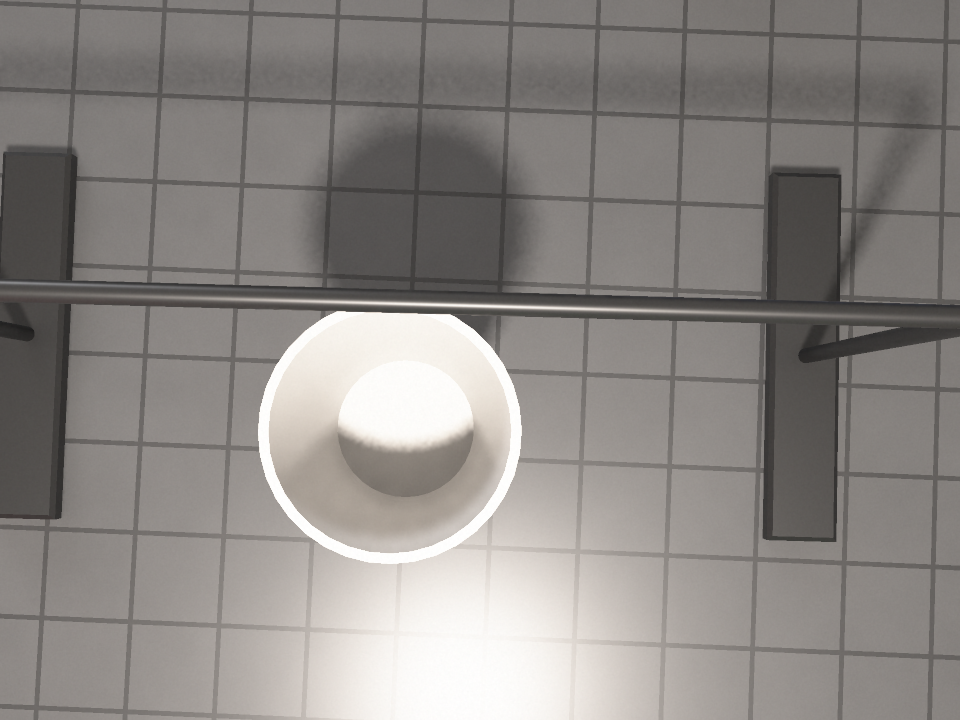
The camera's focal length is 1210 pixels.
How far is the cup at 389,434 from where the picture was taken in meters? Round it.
0.42 metres.
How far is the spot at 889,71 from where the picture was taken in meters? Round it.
0.54 metres.
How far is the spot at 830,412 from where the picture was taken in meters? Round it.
0.52 metres.
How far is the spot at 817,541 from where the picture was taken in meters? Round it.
0.52 metres.
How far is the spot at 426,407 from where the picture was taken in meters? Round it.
0.42 metres.
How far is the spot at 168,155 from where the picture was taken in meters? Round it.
0.54 metres.
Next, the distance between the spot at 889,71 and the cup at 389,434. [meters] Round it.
It comes to 0.29 metres.
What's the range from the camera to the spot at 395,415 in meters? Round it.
About 0.42 metres.
